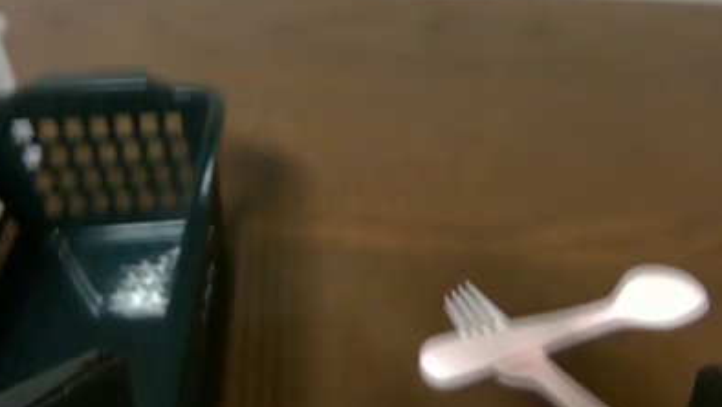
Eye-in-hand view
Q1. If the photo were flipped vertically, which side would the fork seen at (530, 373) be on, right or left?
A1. right

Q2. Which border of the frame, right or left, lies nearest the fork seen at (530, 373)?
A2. right

